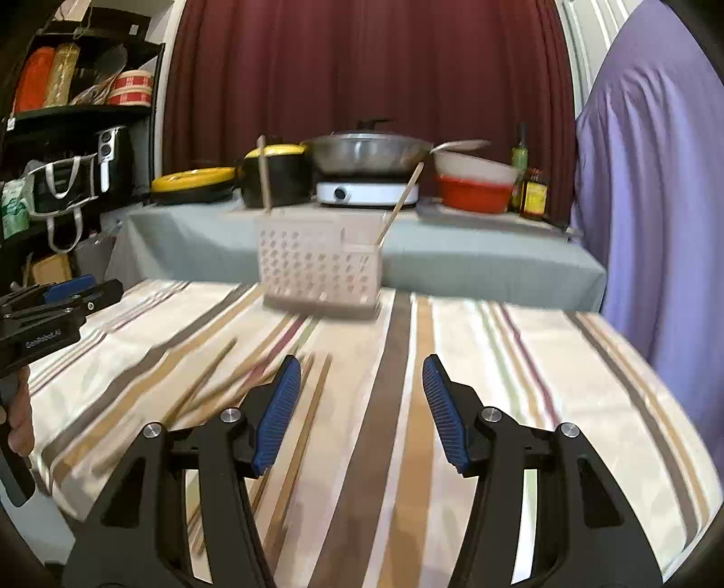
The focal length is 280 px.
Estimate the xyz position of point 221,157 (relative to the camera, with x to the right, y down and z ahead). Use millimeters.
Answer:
(-638, -608, 1036)

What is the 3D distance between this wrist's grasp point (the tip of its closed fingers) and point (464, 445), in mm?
69

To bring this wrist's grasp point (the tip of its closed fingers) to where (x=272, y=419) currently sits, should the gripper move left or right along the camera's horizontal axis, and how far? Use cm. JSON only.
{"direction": "left", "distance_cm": 3.0}

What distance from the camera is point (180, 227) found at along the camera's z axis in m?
0.607

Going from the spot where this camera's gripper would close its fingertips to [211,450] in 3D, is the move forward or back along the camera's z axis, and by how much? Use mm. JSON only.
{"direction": "back", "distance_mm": 71}

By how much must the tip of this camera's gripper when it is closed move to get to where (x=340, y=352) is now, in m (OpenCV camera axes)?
(-0.027, 0.035, 0.197)

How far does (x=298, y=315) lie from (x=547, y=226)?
573mm

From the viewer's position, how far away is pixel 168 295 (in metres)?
0.453

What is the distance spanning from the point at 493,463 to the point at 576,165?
99.8cm

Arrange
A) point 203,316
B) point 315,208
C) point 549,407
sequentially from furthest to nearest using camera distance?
point 315,208 → point 203,316 → point 549,407

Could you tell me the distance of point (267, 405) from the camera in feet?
0.268

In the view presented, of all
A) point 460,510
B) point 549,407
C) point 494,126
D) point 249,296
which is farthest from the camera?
point 494,126

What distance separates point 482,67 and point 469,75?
7.1 centimetres

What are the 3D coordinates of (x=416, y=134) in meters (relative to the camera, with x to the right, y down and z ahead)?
(0.196, -0.569, 0.881)

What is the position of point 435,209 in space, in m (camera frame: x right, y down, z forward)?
(0.165, -0.186, 0.599)

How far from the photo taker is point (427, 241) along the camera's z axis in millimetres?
514

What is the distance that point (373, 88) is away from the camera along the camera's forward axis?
820 millimetres

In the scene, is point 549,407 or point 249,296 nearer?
point 549,407

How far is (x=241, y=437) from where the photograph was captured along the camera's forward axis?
6.7cm

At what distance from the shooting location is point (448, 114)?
0.825 m

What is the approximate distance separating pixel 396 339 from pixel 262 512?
0.257m

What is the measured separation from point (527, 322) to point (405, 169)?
0.408 meters

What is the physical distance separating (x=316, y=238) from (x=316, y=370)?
0.170 metres

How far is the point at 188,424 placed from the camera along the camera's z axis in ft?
0.650

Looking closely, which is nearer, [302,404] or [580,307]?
[302,404]

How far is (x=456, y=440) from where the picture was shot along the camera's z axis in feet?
0.232

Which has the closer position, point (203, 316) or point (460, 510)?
point (460, 510)
